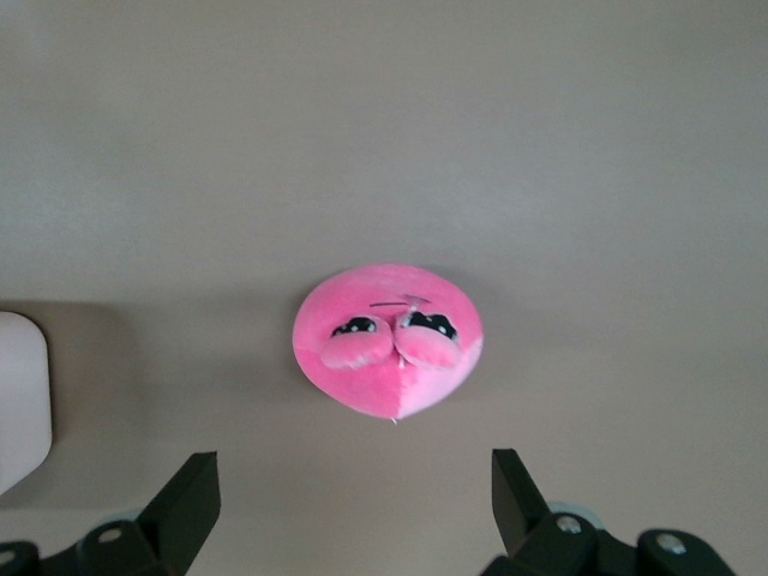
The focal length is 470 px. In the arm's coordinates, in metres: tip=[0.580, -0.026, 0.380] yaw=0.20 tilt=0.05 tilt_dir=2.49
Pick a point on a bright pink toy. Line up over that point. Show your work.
Bright pink toy: pixel (388, 336)
Spot straight below the gripper: (377, 348)
Error right in the picture: about 0.007 m
Error up in the picture: about 0.007 m
Picture right, in the arm's axes = (cos(yaw), sin(yaw)) = (cos(0.20), sin(0.20)) = (0.980, 0.199)
Picture up, in the arm's axes = (-sin(yaw), cos(yaw)) = (-0.199, 0.980)
Move = error right * picture right + error up * picture up = 0.007 * (0.980, 0.199) + 0.007 * (-0.199, 0.980) = (0.005, 0.008) m
Target = tip + move = (0.580, -0.026) + (0.005, 0.008) = (0.585, -0.018) m
Distance to move = sqrt(0.005^2 + 0.008^2) = 0.009 m
Already lined up (within 0.02 m)? 0.009 < 0.02, so yes
